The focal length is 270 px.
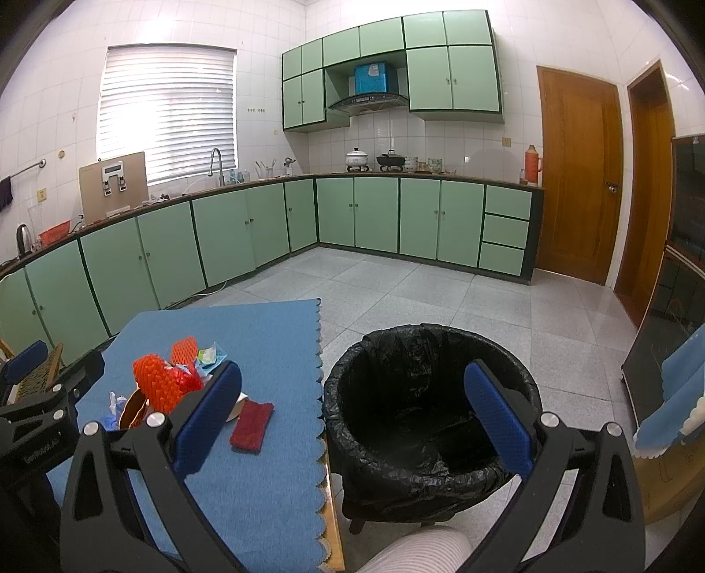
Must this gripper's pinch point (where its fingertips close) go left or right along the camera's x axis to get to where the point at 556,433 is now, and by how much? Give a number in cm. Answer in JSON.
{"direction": "right", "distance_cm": 6.1}

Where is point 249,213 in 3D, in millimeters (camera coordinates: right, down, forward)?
(-852, -604, 2004)

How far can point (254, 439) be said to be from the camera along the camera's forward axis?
29.7 centimetres

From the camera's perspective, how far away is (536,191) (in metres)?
1.51

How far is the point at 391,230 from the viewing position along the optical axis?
232.0 centimetres

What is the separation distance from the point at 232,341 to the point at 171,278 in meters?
1.46

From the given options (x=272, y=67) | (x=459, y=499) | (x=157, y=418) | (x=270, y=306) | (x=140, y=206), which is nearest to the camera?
(x=157, y=418)

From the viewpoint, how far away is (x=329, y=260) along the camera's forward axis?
95.97 inches

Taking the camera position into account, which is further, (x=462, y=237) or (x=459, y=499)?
(x=462, y=237)

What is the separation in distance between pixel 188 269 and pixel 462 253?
6.880 feet

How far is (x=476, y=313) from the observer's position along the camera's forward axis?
4.968 ft

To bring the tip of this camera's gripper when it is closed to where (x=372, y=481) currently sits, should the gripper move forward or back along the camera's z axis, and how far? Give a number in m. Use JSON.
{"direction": "forward", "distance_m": 0.121}

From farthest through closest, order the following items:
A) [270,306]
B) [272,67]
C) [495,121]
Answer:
[272,67]
[495,121]
[270,306]

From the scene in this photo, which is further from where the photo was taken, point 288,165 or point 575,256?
point 288,165

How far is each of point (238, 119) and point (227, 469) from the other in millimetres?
2829

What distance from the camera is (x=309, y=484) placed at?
25.1cm

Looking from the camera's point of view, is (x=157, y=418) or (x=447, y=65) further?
(x=447, y=65)

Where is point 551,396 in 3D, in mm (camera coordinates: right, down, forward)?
(839, 463, 858)

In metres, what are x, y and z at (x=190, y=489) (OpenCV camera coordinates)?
(-0.205, 0.251, 0.216)

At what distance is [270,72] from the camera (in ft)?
7.08

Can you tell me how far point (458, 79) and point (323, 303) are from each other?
6.615ft

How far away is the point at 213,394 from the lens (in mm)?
84

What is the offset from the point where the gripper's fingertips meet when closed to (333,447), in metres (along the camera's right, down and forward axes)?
(-0.029, 0.166, 0.171)

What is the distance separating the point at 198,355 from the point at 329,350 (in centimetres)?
87.7

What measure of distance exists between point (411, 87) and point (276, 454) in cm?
244.7

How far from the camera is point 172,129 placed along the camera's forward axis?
160.2 centimetres

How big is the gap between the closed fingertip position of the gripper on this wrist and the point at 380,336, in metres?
0.36
